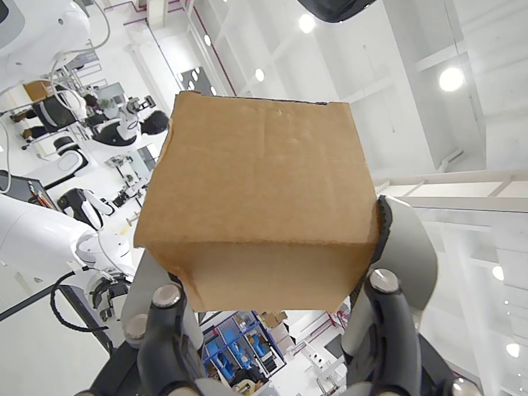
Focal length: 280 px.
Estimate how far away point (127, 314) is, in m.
0.085
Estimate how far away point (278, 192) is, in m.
0.099
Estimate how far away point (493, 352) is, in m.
4.425
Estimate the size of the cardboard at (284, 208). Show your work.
True size ≈ 7.8 cm
Opposite edges: (145, 198), (377, 215)
Apparent size = sqrt((377 - 145)^2 + (215 - 198)^2) = 233 px
